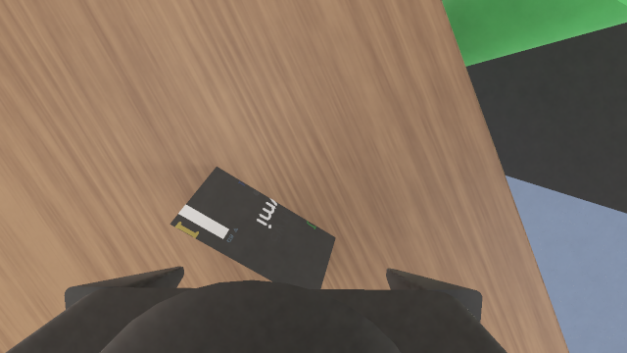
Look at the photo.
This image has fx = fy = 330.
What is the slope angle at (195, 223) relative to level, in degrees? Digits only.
56
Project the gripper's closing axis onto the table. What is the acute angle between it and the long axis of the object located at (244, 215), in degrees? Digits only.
32
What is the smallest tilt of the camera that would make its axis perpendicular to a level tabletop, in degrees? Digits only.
11
